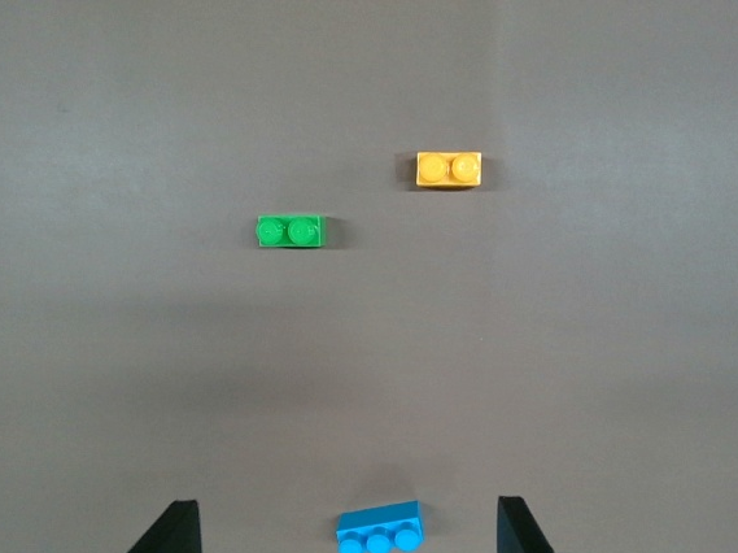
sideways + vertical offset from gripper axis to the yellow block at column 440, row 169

6.5 cm right, 17.6 cm up

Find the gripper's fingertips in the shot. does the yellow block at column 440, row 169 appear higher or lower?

higher

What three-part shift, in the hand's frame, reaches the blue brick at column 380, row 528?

0.7 cm right, 20.5 cm down, 37.3 cm forward

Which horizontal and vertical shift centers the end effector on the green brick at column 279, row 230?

9.1 cm left, 11.8 cm up

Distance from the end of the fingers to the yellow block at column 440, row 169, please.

38.6 cm

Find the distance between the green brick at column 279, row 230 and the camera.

49.1 cm

